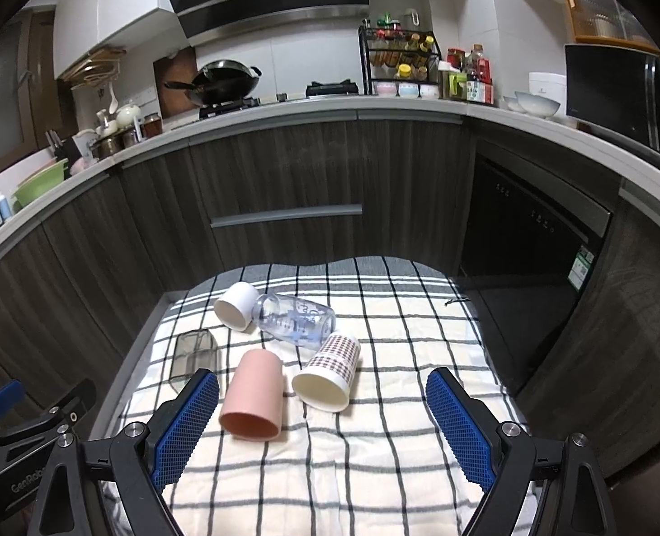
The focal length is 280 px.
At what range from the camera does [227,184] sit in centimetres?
93.8

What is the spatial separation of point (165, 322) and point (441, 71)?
4.398 ft

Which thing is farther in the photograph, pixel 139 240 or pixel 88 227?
pixel 139 240

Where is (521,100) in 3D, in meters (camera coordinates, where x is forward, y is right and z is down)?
(0.574, 0.571, -0.522)

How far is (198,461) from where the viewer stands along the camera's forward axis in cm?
25.8

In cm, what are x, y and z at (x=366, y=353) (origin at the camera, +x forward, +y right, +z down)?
(39.7, 5.5, 12.7)

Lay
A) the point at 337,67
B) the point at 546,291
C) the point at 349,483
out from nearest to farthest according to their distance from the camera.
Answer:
the point at 349,483 < the point at 546,291 < the point at 337,67

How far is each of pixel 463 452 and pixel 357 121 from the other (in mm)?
916

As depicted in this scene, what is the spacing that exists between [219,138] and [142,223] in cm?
53.8

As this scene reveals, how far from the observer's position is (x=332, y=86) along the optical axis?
0.914m

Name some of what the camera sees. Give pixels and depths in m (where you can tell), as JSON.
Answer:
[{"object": "pink cup", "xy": [255, 402], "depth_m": 0.269}, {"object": "clear bottle", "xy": [298, 319]}, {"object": "smoky square cup", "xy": [195, 351], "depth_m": 0.415}, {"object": "checked paper cup", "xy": [329, 373], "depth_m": 0.299}, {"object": "white cup", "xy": [237, 306], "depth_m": 0.421}, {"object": "checked cloth", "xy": [386, 459], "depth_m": 0.260}]

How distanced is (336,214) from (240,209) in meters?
0.359

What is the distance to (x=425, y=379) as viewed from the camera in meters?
0.347

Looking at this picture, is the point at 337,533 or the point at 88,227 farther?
the point at 88,227

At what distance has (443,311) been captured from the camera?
45.4 cm

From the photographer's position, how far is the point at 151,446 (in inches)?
2.25

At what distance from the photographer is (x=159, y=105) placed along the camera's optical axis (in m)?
1.171

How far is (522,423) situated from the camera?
0.260 m
